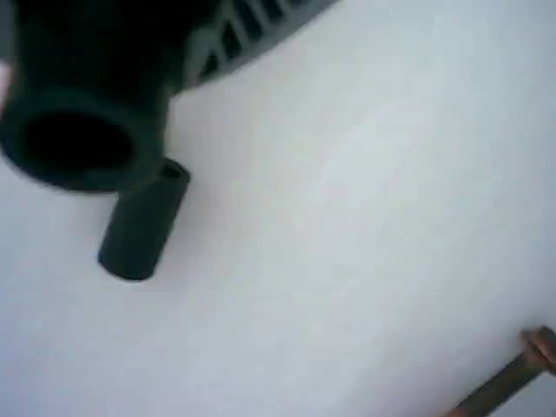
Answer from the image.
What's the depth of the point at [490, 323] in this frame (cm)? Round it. About 23 cm from the camera.
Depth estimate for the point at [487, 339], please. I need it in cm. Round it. It's 23 cm away.
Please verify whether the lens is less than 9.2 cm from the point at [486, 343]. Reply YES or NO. NO
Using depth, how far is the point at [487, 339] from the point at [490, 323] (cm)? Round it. That's roughly 1 cm.
